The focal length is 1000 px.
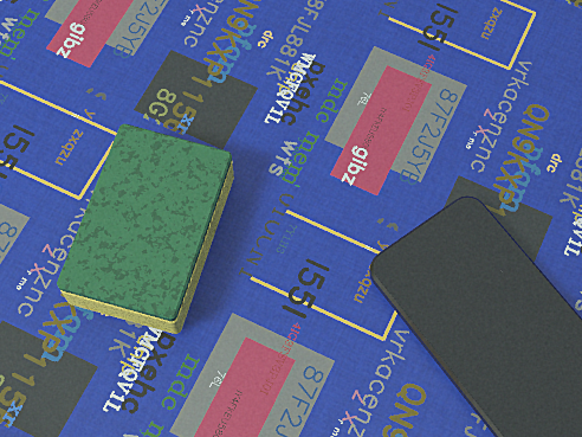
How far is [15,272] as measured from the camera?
52.0 cm

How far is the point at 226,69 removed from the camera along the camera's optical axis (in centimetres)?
56.7

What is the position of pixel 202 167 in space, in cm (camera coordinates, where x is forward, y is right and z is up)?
(51.2, -4.5, 2.6)

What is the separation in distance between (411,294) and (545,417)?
0.293 ft

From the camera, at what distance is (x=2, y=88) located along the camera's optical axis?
561 millimetres

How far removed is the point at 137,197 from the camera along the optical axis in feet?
1.657

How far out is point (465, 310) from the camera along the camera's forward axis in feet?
1.657

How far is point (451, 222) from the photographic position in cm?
52.4

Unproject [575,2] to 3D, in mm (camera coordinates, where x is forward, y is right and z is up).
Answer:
(586, 168, 127)

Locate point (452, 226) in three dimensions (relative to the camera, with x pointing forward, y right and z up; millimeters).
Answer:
(522, 85, -4)

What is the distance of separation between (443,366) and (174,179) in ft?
0.538

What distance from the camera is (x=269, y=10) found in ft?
1.911

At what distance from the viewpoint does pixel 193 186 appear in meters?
0.508

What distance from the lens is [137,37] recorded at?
22.62 inches
